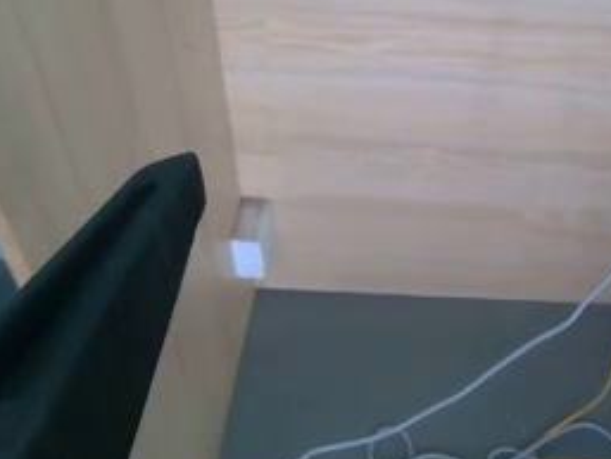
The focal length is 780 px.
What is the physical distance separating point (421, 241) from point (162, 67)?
1.872 ft

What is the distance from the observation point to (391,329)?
125.2 cm

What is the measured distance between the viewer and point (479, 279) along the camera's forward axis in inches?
49.11

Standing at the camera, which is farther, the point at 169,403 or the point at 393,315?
the point at 393,315

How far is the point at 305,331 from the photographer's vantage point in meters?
1.261

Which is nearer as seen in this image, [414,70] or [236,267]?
[414,70]

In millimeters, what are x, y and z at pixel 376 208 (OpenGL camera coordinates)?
(103, 25, -1151)

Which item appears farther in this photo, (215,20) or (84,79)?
(215,20)

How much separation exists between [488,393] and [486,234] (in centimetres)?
23.7

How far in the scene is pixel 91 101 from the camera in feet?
1.827

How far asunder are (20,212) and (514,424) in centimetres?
87.6

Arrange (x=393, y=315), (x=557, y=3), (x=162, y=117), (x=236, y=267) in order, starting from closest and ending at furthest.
(x=162, y=117) → (x=557, y=3) → (x=236, y=267) → (x=393, y=315)

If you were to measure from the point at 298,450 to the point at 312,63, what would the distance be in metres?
0.536

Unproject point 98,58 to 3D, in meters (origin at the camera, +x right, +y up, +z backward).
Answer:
(-0.134, 0.112, -0.566)

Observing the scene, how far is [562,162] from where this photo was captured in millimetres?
1053

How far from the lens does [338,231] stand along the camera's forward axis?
1198mm

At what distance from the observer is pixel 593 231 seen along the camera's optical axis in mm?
1148

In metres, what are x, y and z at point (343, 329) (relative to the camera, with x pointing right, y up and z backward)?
(0.061, -0.160, -1.257)

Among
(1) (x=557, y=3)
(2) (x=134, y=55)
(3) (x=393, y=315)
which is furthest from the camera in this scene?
(3) (x=393, y=315)

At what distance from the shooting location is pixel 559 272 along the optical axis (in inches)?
48.05

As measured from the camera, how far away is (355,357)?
1229mm

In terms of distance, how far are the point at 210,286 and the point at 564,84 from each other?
1.657 feet

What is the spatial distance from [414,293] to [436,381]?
0.155 meters
